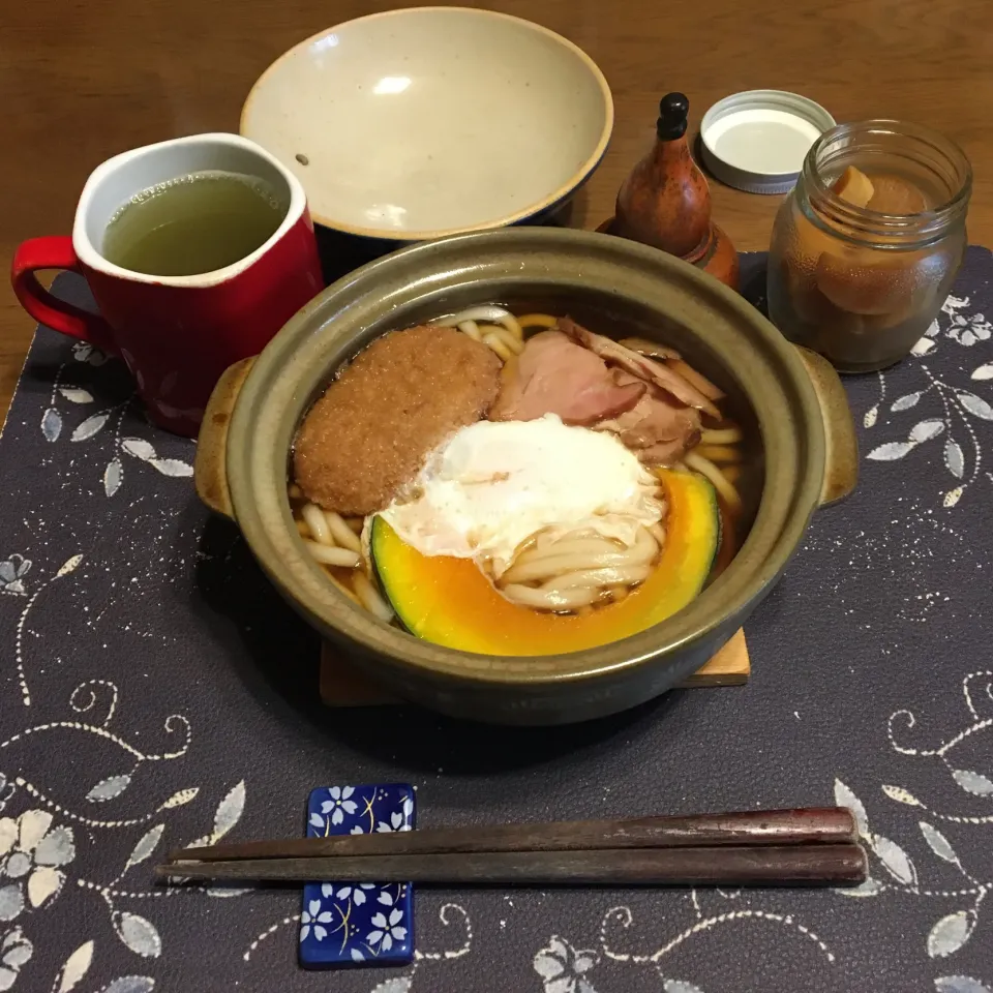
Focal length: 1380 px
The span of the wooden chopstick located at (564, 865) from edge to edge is 0.3 inches.
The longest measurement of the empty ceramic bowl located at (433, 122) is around 6.8 inches.
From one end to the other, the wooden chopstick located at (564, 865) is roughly 9.0 inches.
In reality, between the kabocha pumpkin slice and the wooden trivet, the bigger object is the wooden trivet.
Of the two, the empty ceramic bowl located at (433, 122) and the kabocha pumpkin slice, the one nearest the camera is the kabocha pumpkin slice.
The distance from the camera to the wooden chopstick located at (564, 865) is 17.5 inches.
